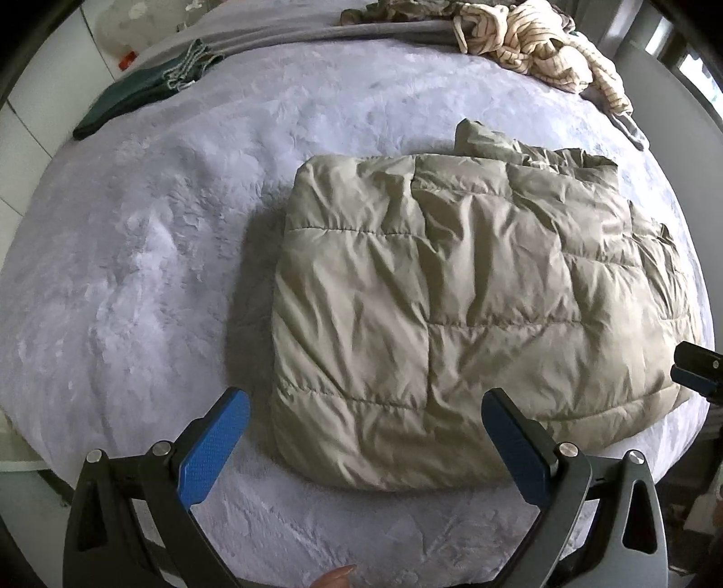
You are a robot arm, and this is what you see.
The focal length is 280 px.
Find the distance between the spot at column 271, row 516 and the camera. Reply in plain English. Maybe 6.3 inches.
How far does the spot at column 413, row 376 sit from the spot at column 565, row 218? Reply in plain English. Roughly 7.1 inches in a straight line.
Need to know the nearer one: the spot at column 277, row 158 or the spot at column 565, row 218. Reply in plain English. It looks like the spot at column 565, row 218 is nearer.
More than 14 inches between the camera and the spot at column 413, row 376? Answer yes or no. No.
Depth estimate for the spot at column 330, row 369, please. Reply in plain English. The camera is 6.6 inches from the spot at column 330, row 369.
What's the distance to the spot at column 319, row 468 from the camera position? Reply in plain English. 6.3 inches, roughly.
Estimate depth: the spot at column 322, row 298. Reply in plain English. The spot at column 322, row 298 sits about 6.9 inches away.
